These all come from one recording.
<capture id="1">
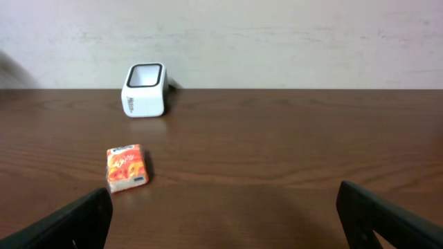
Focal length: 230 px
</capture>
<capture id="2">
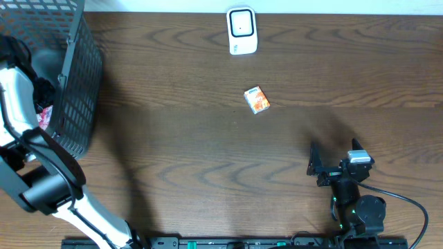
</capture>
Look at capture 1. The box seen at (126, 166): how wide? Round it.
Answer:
0.05 m
